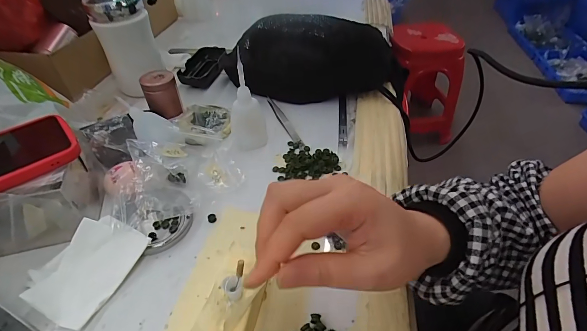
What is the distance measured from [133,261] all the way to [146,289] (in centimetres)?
3.0

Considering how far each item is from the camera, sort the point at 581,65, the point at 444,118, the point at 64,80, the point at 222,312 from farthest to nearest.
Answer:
the point at 581,65
the point at 444,118
the point at 64,80
the point at 222,312

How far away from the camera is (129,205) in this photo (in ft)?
1.045

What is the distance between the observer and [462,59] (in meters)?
1.375

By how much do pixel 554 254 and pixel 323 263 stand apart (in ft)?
0.546

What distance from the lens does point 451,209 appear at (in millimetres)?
249

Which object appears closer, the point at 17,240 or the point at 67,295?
the point at 67,295

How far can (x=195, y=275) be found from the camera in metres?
0.296

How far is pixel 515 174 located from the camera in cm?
34.0

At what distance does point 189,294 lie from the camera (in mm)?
283

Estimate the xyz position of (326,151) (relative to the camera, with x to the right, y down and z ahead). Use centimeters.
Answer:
(4.2, -1.8, 40.8)

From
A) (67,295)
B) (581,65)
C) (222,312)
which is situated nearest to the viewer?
(222,312)

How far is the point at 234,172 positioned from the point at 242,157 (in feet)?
0.102

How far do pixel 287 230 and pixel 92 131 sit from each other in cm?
31.3

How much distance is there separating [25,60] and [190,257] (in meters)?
0.399

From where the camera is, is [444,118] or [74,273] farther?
[444,118]

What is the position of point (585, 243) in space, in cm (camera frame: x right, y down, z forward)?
(18.4, 4.9, 20.4)

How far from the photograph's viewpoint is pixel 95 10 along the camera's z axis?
43.2 centimetres

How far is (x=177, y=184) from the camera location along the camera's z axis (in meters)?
0.368

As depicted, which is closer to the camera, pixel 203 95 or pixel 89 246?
pixel 89 246

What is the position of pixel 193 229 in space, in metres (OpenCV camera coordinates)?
(-0.102, 0.065, 0.330)

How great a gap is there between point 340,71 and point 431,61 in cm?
104.0

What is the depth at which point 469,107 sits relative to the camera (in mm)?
1603
